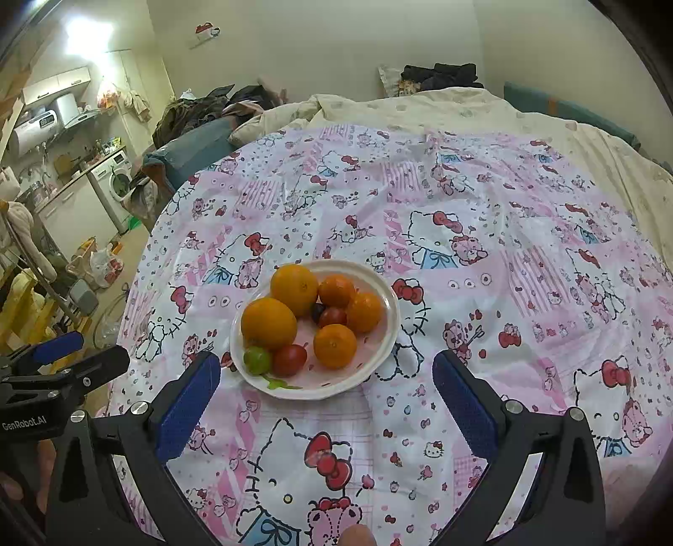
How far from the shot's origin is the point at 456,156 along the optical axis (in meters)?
0.509

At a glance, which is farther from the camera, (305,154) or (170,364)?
(305,154)

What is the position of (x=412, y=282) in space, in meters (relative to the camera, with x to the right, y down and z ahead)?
(0.107, 0.002, 0.309)

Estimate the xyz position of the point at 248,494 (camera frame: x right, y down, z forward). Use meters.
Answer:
(-0.071, 0.198, 0.171)

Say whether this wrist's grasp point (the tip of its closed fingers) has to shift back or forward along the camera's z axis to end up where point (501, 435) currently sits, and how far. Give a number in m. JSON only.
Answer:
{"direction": "back", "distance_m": 0.077}

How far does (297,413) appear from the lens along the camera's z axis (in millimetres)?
232

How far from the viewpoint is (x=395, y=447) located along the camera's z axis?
0.614ft

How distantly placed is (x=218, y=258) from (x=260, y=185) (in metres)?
0.241

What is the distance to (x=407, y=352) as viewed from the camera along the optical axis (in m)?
0.247

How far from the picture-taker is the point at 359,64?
1.156m

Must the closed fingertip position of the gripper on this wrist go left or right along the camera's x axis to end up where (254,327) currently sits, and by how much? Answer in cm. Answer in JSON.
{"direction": "left", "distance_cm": 7.7}

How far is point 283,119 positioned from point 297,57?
0.766 metres

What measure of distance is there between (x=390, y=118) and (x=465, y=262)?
813 millimetres

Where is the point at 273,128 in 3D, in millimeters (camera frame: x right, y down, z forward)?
(-195, -558, 827)

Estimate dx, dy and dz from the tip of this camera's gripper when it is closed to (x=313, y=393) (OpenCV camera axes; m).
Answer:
(-0.012, 0.067, 0.092)

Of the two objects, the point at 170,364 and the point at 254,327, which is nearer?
the point at 254,327

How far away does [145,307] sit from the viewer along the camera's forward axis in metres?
0.388

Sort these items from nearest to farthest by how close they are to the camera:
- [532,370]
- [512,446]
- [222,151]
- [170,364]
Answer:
[512,446] → [532,370] → [170,364] → [222,151]

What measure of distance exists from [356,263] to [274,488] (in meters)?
0.280

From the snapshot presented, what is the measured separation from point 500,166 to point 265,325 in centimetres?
60.2

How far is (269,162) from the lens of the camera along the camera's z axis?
638 millimetres

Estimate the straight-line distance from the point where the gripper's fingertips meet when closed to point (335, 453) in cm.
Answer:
13.8

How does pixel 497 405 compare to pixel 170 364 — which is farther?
pixel 170 364

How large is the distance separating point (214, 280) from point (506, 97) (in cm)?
160.2

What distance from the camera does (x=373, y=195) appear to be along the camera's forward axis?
0.453 m

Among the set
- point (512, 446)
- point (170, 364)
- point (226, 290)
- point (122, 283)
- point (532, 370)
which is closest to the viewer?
point (512, 446)

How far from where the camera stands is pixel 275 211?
20.10 inches
